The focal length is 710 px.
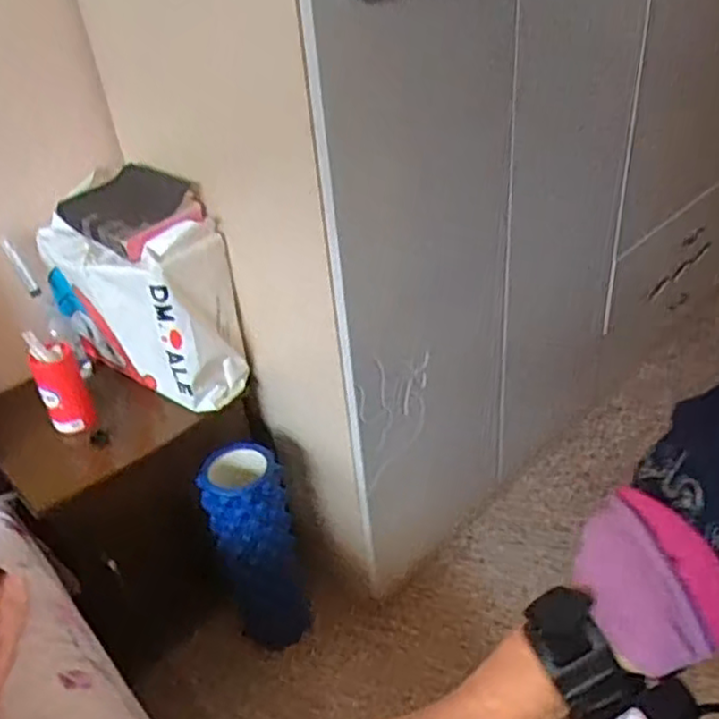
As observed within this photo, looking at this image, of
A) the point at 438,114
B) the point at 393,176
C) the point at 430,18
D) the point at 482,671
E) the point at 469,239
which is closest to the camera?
the point at 482,671

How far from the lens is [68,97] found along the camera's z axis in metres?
1.063

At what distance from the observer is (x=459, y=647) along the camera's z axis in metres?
1.313

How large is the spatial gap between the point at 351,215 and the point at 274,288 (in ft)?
0.698

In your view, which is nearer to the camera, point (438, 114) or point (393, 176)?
point (438, 114)

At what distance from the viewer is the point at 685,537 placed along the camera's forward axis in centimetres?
35.5

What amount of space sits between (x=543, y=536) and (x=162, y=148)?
3.488 feet

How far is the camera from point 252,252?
109.8 cm

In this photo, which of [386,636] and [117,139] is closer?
[117,139]

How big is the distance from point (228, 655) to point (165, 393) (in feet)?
1.661

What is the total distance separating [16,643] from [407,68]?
2.803 feet

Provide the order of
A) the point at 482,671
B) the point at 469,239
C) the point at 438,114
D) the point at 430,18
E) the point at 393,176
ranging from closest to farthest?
1. the point at 482,671
2. the point at 430,18
3. the point at 438,114
4. the point at 393,176
5. the point at 469,239

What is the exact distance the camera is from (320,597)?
4.468ft

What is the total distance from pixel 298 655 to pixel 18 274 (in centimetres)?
83.7

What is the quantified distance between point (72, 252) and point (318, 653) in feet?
2.744

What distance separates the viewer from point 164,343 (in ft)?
3.594

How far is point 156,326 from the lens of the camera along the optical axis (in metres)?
1.075

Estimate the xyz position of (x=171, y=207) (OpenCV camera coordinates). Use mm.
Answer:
(-290, -235, 1098)

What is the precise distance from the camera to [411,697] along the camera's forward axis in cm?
126.9

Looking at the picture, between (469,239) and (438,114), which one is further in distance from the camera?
(469,239)

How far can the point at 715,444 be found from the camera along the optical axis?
35.8 cm

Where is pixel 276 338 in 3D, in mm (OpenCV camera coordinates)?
(-139, -35, 1194)

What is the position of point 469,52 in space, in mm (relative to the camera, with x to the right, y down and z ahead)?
(143, -397, 921)
